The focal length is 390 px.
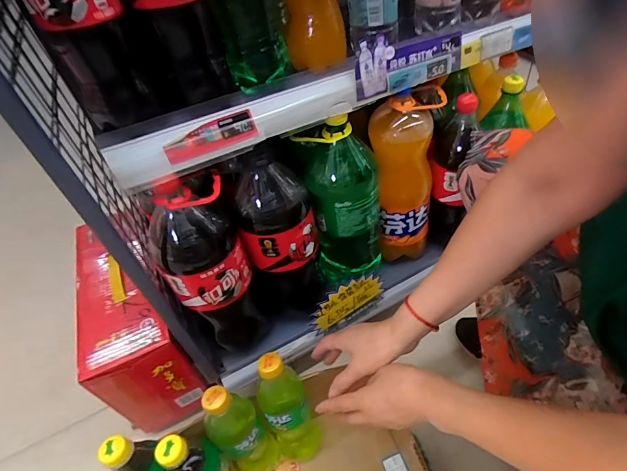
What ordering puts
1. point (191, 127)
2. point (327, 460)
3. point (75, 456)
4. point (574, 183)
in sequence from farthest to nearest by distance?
1. point (75, 456)
2. point (327, 460)
3. point (191, 127)
4. point (574, 183)

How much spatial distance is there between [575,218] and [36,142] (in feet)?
1.512

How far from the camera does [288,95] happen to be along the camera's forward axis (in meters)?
0.460

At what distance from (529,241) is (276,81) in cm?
32.3

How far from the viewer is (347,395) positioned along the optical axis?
0.450 metres

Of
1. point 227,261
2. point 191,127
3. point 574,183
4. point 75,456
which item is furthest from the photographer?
point 75,456

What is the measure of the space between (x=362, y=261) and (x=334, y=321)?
4.64 inches

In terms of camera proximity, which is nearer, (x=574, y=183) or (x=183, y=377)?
(x=574, y=183)

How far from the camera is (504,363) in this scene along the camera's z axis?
56.6cm

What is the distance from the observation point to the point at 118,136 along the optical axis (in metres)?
0.423

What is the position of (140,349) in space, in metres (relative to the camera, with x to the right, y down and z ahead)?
(-0.240, 0.159, 0.583)

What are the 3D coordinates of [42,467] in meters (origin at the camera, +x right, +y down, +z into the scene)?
(-0.455, 0.393, 0.722)

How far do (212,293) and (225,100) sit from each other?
240mm

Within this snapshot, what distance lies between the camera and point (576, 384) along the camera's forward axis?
475mm

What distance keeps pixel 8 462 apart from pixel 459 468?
30.26 inches

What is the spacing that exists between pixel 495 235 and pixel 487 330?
259 millimetres

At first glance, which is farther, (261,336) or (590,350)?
(261,336)

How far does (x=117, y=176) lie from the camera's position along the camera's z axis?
0.435 m

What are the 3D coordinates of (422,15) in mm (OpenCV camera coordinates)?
(153, -307, 539)

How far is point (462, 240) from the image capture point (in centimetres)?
37.0

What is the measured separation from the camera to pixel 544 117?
645 mm

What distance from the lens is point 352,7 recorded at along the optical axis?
0.473m
